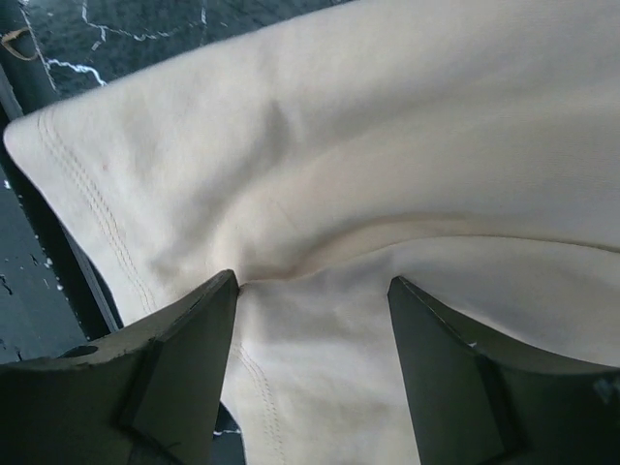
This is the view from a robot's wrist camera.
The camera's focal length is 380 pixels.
Can you tell me the distance from the gripper's fingers to the cloth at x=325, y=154? Answer: 2.0 inches.
